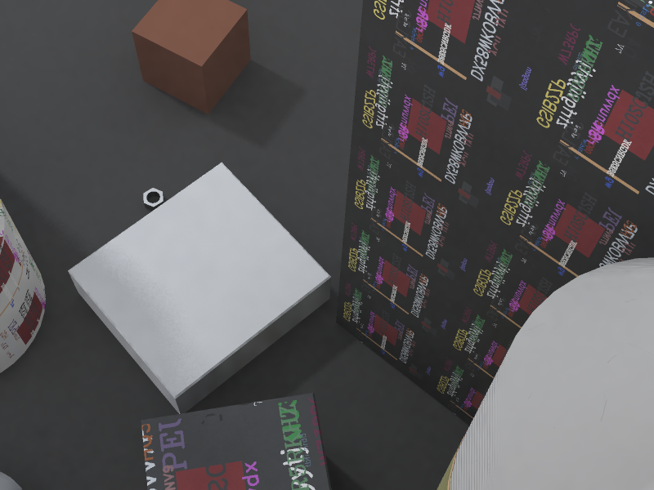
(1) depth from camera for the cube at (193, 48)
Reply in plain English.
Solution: Its depth is about 50.9 cm.
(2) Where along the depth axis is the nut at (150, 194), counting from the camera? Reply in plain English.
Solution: Estimated at 51.6 cm.
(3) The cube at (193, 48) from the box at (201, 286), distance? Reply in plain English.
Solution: approx 12.4 cm
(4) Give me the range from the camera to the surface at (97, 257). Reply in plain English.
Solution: Somewhere near 47.3 cm.
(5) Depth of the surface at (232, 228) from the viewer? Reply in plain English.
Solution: It's roughly 48.2 cm from the lens.
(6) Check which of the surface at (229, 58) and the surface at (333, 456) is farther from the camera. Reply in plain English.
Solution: It's the surface at (229, 58).
